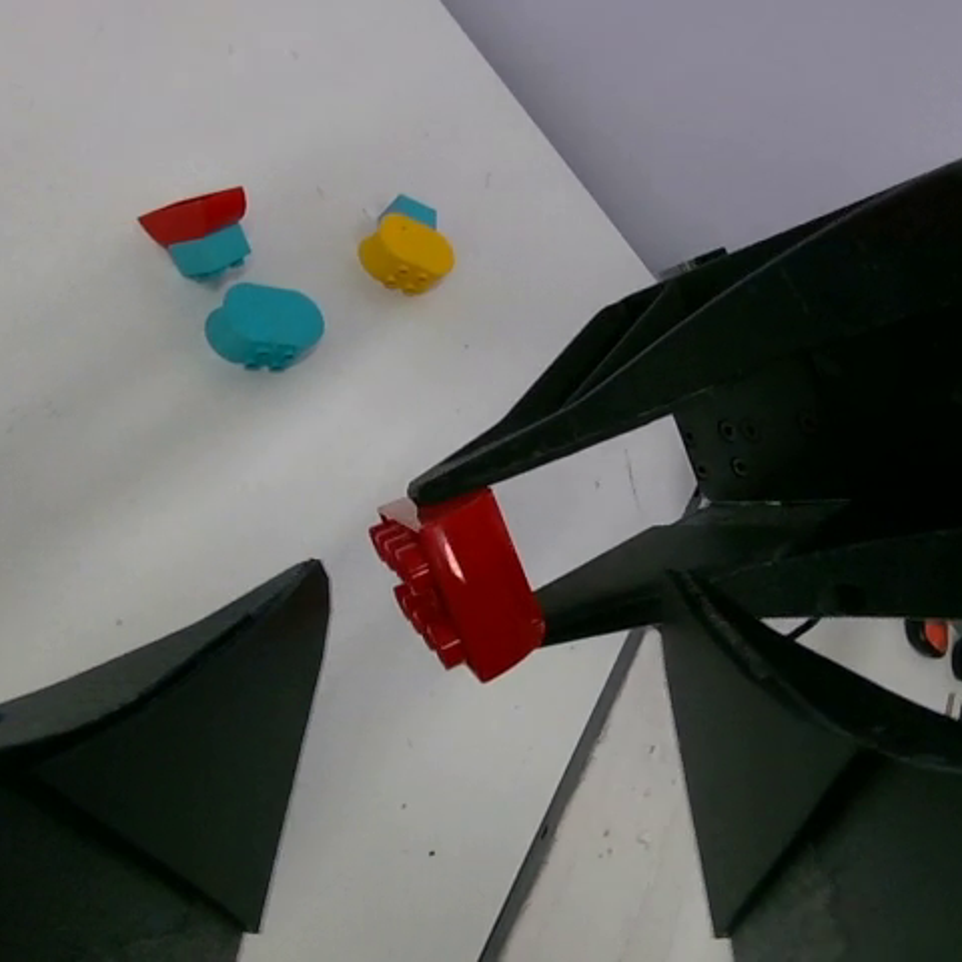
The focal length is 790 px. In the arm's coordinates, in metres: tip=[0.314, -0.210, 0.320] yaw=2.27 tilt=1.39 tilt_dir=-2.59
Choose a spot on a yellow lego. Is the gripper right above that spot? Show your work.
Yellow lego: at (407, 251)
Going straight down, the gripper lands at: (491, 579)
Error right in the image ~ 0.110 m (measured parallel to the ground, though from here the point appears left of the landing spot)
Error up in the image ~ 0.342 m
Image right, in the arm's axes = (cos(yaw), sin(yaw)) = (cos(2.27), sin(2.27)) = (-0.644, 0.765)
Image up, in the arm's axes = (-sin(yaw), cos(yaw)) = (-0.765, -0.644)
Move = error right * image right + error up * image up = 0.110 * (-0.644, 0.765) + 0.342 * (-0.765, -0.644) = (-0.332, -0.136) m
New position = tip + move = (0.314, -0.210) + (-0.332, -0.136) = (-0.018, -0.346) m
Length of the move = sqrt((-0.332)**2 + (-0.136)**2) = 0.359 m
Lined up (within 0.02 m)? 0.359 >= 0.02, so no
